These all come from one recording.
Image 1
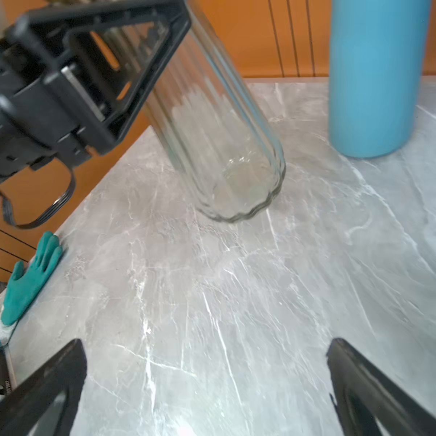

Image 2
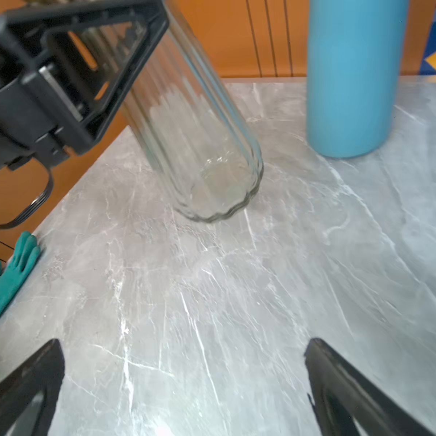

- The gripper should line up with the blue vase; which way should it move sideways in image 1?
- right
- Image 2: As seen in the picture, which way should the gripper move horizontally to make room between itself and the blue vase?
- left
